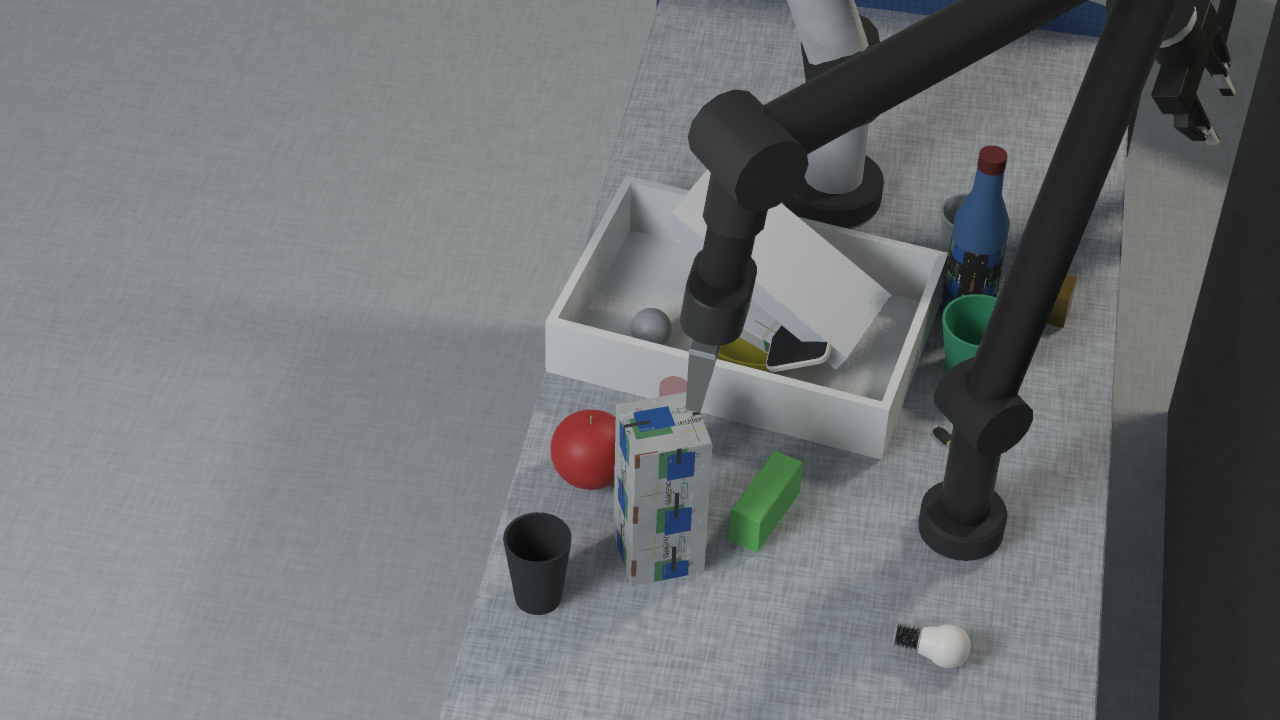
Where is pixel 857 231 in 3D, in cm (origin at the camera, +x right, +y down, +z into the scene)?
(24.4, -14.4, 257.2)

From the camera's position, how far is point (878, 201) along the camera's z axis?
2694mm

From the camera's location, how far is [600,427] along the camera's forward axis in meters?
2.34

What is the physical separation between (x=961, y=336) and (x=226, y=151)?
1683 mm

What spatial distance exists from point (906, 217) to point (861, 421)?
15.52 inches

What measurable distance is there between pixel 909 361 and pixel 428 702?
921 mm

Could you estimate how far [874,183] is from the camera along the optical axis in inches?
106.06

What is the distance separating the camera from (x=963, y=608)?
2285 mm

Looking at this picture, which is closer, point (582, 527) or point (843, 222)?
point (582, 527)

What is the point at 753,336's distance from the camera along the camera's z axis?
248.2 centimetres

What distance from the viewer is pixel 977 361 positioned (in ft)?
7.18

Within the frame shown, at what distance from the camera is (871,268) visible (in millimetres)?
2589

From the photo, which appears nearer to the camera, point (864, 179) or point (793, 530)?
point (793, 530)

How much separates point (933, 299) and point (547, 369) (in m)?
0.43

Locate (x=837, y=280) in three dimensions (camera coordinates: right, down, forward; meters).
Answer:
(0.213, -0.086, 2.471)

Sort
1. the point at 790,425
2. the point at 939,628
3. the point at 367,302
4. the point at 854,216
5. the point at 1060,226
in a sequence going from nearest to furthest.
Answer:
the point at 1060,226, the point at 939,628, the point at 790,425, the point at 854,216, the point at 367,302

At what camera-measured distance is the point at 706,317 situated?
6.135ft
